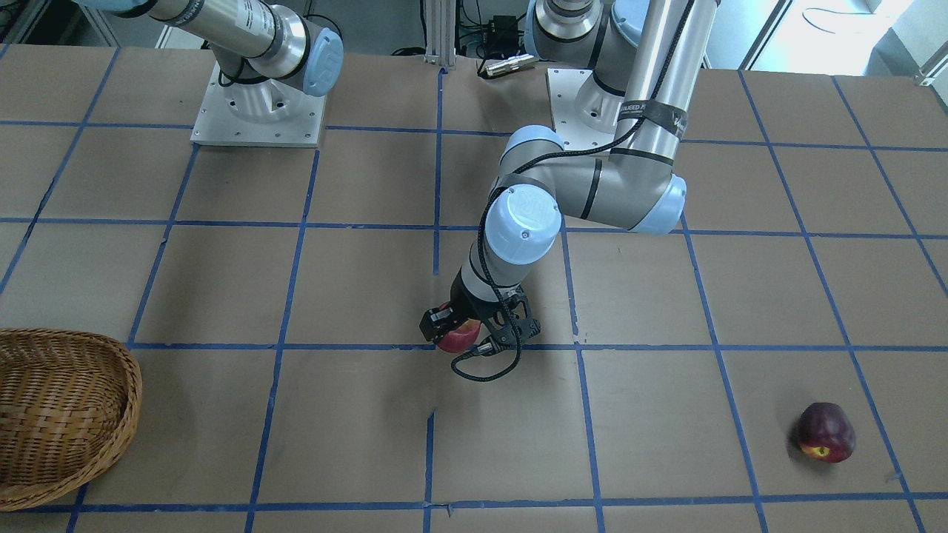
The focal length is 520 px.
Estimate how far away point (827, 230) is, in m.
1.007
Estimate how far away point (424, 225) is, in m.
0.976
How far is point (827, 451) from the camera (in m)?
0.752
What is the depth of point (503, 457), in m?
0.771
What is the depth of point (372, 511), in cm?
72.4
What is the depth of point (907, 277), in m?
0.963
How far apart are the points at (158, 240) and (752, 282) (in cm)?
108.3
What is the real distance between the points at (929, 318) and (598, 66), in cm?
75.1
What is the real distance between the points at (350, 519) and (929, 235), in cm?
118.0
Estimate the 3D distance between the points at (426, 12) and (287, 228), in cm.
55.5
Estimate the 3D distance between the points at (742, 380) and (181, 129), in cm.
116.5
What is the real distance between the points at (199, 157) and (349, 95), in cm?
33.4
